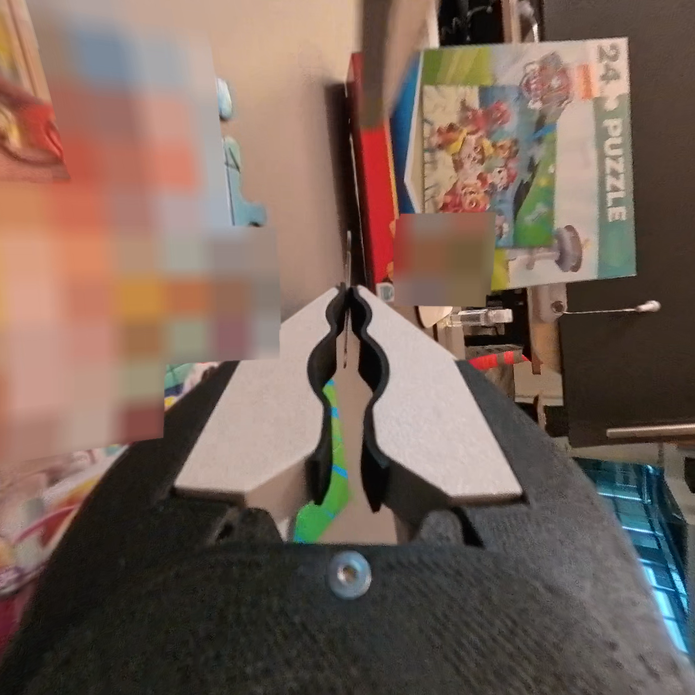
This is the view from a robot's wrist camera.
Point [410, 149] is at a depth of 25.8 centimeters.
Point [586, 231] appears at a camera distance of 27.9 centimeters.
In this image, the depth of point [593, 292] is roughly 33.6 centimeters.
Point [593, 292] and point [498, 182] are 15.2 centimeters apart.
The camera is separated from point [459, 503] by 6.5 centimeters.
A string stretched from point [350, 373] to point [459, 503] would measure 21.8 centimeters.
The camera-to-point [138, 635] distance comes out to 4.7 centimeters.
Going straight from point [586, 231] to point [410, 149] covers 15.2 centimeters.
